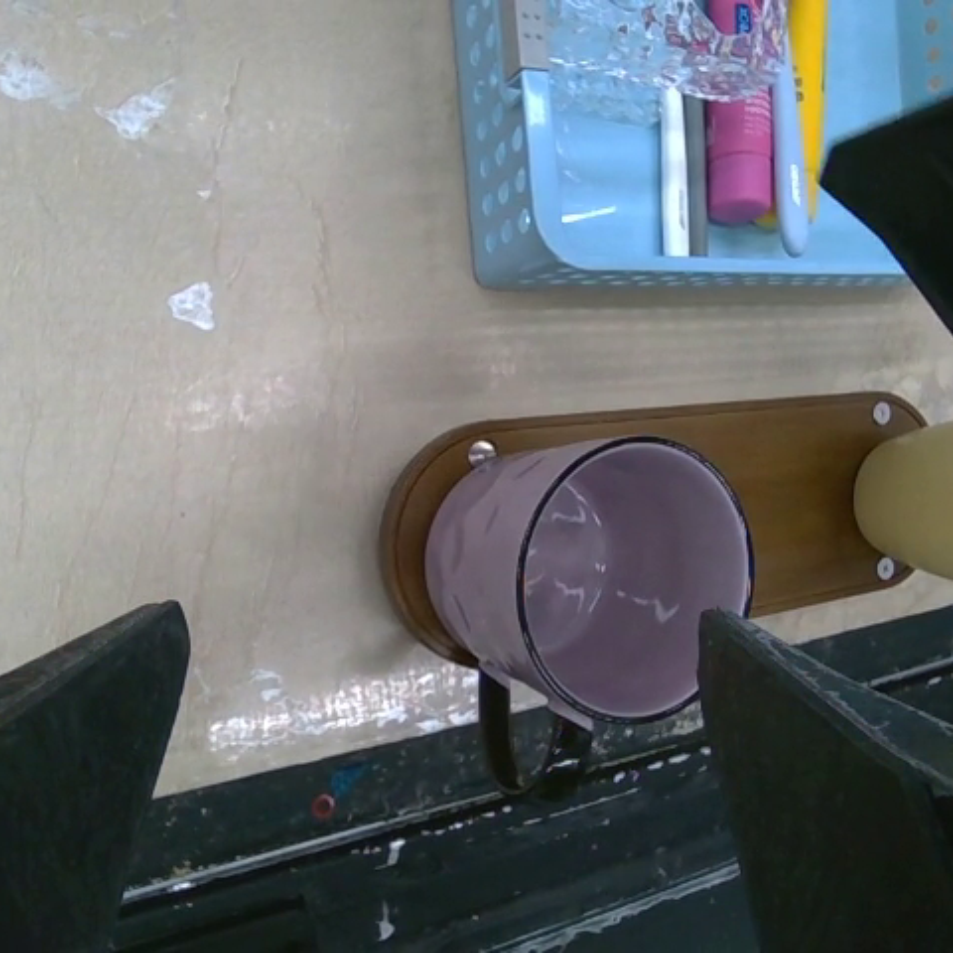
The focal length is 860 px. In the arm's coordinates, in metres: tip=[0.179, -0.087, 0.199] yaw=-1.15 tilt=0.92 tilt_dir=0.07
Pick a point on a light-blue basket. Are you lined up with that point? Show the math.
Light-blue basket: pixel (584, 149)
Going straight down, the gripper lands at: (248, 546)
Gap right in the picture ≈ 0.145 m
Gap up in the picture ≈ 0.174 m
Picture right, in the arm's axes = (cos(yaw), sin(yaw)) = (cos(-1.15), sin(-1.15)) = (0.408, -0.913)
Picture up, in the arm's axes = (-sin(yaw), cos(yaw)) = (0.913, 0.408)
Move = gap right × picture right + gap up × picture up = 0.145 × (0.408, -0.913) + 0.174 × (0.913, 0.408) = (0.218, -0.061) m
Target = tip + move = (0.179, -0.087) + (0.218, -0.061) = (0.397, -0.148) m
Length of the move = √(0.218² + (-0.061)²) = 0.226 m
Lined up (within 0.02 m)? 0.226 ≥ 0.02, so no
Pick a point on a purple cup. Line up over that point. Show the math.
Purple cup: pixel (590, 541)
Going straight down, the gripper lands at: (248, 546)
Gap right in the picture ≈ 0.130 m
Gap up in the picture ≈ 0.001 m
Picture right, in the arm's axes = (cos(yaw), sin(yaw)) = (cos(-1.15), sin(-1.15)) = (0.408, -0.913)
Picture up, in the arm's axes = (-sin(yaw), cos(yaw)) = (0.913, 0.408)
Move = gap right × picture right + gap up × picture up = 0.130 × (0.408, -0.913) + 0.001 × (0.913, 0.408) = (0.054, -0.118) m
Target = tip + move = (0.179, -0.087) + (0.054, -0.118) = (0.233, -0.205) m
Length of the move = √(0.054² + (-0.118)²) = 0.130 m
Lined up before the move (within 0.02 m)? 0.130 ≥ 0.02, so no
